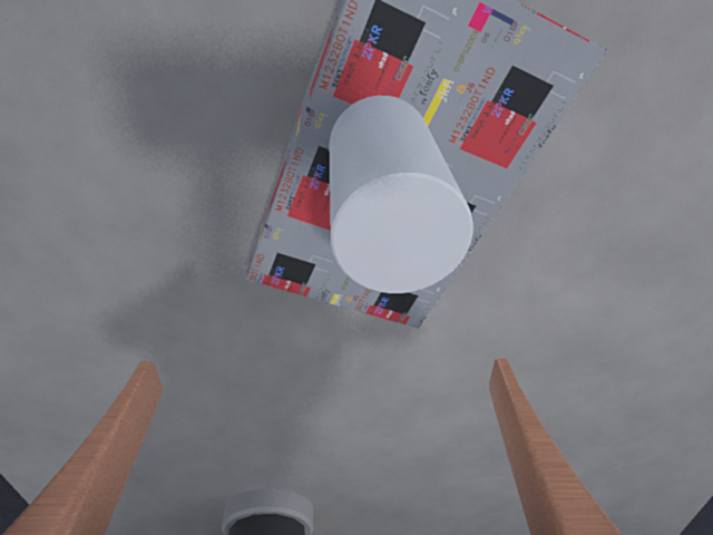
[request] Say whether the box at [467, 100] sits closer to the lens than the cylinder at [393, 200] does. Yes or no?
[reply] no
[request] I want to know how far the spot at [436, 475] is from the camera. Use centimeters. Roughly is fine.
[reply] 44 centimeters
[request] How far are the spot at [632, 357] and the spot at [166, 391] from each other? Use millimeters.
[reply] 361 millimeters
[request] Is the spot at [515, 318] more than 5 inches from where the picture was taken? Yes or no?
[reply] yes
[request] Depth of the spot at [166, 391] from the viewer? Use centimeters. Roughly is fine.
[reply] 35 centimeters
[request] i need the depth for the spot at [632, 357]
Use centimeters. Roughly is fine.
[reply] 36 centimeters
